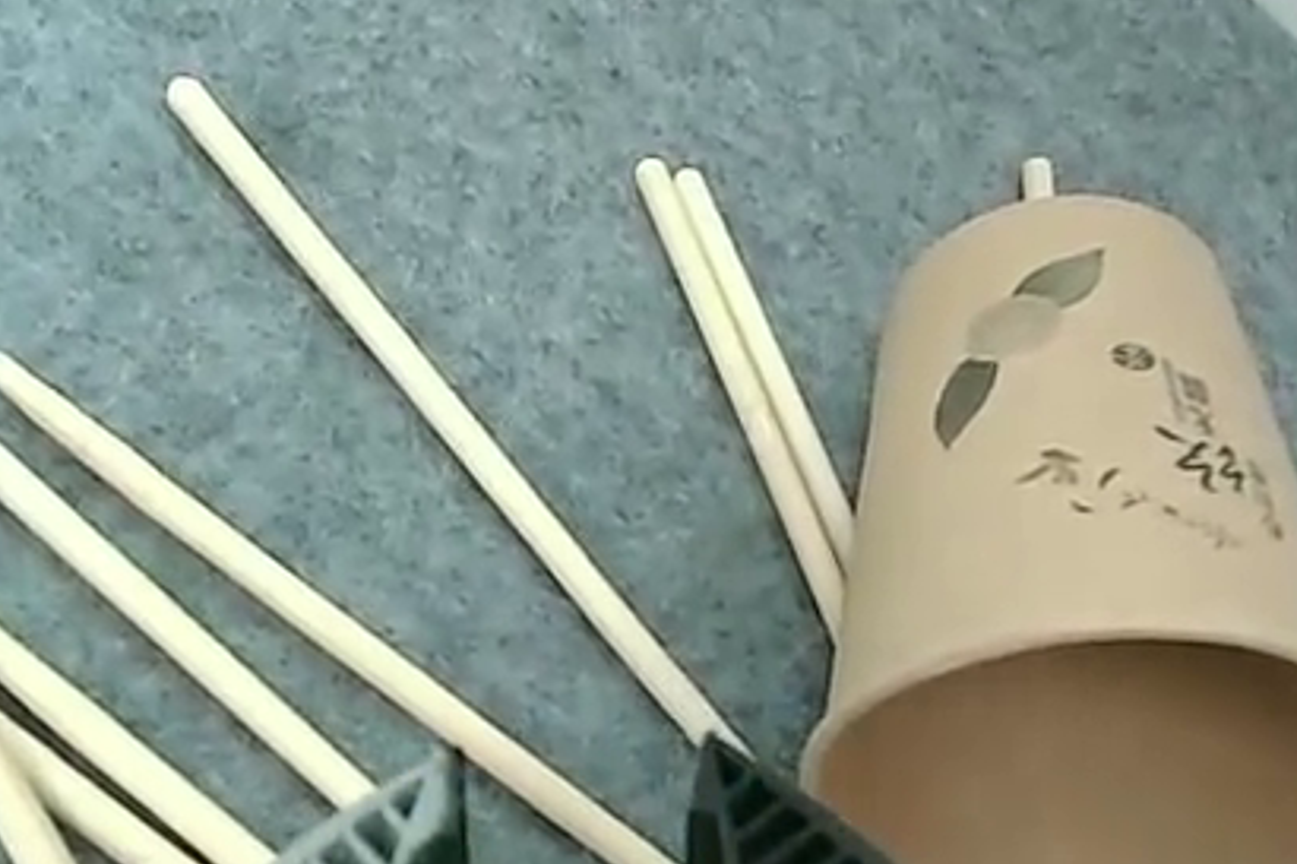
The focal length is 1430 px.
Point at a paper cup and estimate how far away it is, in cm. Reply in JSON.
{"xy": [1096, 621], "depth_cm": 15.1}
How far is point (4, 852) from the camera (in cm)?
17.1
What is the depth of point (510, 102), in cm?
23.0
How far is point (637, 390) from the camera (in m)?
0.223
